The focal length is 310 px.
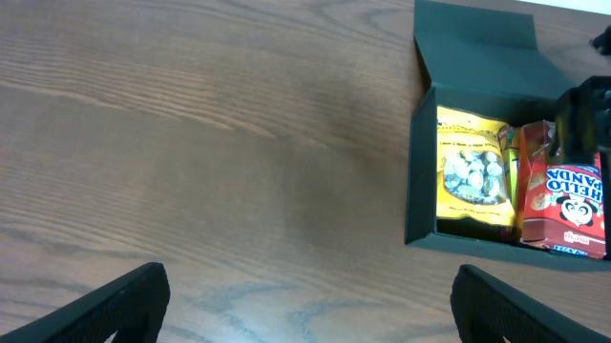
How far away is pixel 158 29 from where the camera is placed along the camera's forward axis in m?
0.488

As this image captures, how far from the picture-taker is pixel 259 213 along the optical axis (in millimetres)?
387

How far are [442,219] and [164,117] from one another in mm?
388

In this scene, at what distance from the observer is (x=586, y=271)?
350 millimetres

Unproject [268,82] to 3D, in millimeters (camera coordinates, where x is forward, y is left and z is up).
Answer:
(457, 58, 132)

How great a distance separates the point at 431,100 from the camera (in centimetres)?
37.4

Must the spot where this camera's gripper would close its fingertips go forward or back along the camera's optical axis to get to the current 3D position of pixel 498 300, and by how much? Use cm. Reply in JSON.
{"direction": "back", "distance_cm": 2.2}

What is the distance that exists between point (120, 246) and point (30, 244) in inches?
4.21

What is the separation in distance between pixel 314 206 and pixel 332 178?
0.044 m

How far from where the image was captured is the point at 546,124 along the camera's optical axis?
0.354 metres

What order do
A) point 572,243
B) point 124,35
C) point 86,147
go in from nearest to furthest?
point 572,243 → point 86,147 → point 124,35

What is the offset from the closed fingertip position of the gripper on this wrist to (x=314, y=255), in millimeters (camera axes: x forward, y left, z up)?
(276, -8, -67)

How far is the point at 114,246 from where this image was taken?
36.7cm

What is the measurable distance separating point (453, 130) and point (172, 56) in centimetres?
41.9

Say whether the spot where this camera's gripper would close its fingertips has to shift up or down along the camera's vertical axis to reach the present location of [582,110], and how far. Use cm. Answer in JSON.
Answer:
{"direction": "up", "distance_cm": 8.5}

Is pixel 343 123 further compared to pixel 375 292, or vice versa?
pixel 343 123

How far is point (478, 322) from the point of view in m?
0.082

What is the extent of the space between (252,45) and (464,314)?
47.8cm

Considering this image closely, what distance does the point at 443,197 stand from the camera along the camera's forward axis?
362mm

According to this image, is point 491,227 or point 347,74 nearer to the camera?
point 491,227

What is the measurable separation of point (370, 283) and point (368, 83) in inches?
11.10

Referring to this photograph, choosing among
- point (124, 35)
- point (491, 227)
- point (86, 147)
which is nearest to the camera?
point (491, 227)

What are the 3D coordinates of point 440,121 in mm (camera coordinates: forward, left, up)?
(404, -173, 66)

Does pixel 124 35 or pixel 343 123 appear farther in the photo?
pixel 124 35

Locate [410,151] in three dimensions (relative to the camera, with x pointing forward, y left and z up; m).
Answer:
(0.421, -0.140, 0.027)

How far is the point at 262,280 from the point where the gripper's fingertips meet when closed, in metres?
0.284

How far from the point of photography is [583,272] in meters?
0.373
